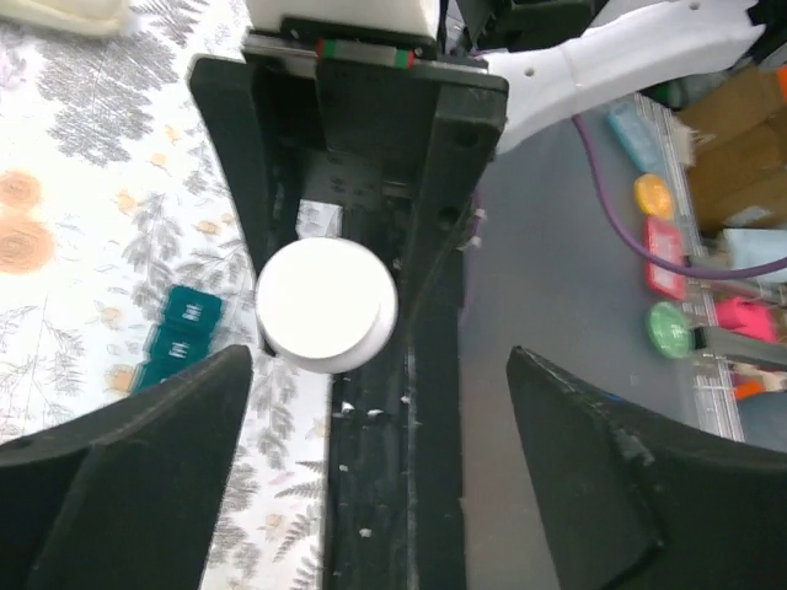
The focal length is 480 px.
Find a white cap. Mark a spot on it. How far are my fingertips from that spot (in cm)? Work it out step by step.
Where the fingertips would meet: pixel (379, 357), depth: about 14.9 cm
White cap: pixel (326, 294), depth: about 15.3 cm
Ahead = object depth - fingertip depth = 15.3 - 14.9 = 0.4 cm
Right of the fingertips: about -1.7 cm
Down from the fingertips: about -2.0 cm
Distance = sqrt(ahead^2 + right^2 + down^2) = sqrt(0.4^2 + (-1.7)^2 + (-2.0)^2) = 2.7 cm
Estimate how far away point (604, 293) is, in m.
0.605
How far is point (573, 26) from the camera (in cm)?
23.4
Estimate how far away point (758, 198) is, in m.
1.767
